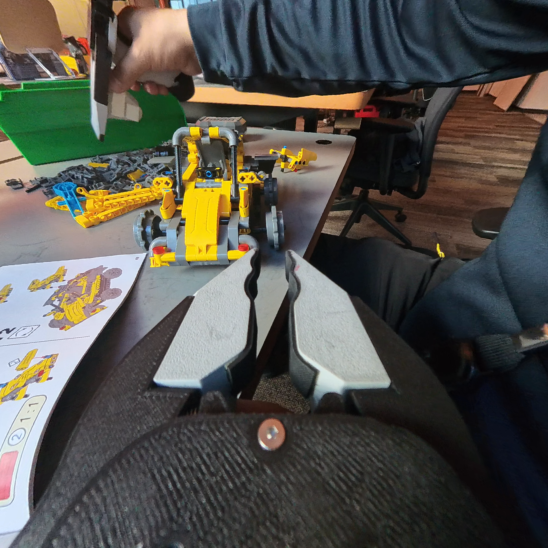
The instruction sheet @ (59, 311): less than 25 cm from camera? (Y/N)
Y
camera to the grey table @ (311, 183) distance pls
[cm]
It's 33.8 cm away.
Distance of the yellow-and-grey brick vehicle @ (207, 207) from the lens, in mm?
Approximately 184 mm.
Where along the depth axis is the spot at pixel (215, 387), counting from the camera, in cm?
About 6.6 cm from the camera.
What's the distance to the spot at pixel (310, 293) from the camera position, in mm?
Estimated at 96 mm.
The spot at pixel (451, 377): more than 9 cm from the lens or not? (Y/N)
Y
